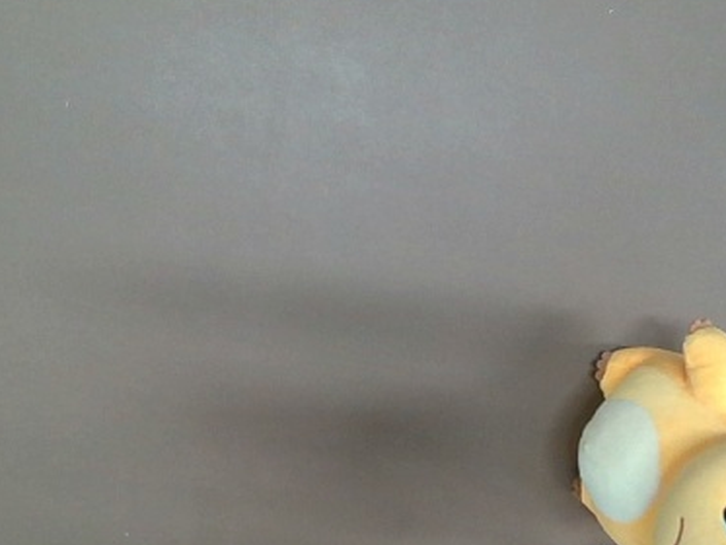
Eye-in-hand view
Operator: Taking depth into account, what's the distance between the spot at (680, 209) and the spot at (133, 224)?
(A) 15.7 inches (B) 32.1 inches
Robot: (A)
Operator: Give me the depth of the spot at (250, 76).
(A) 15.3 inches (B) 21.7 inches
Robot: (B)
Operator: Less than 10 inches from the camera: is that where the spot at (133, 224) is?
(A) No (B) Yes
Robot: (A)
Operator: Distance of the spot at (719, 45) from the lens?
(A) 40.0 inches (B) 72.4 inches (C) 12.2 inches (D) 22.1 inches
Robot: (D)
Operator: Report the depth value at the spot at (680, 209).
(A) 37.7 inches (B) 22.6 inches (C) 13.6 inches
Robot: (B)
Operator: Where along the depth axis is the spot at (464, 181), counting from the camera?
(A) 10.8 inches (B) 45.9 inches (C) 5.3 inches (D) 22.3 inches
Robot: (D)
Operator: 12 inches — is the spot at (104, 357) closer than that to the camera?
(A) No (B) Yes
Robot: (A)
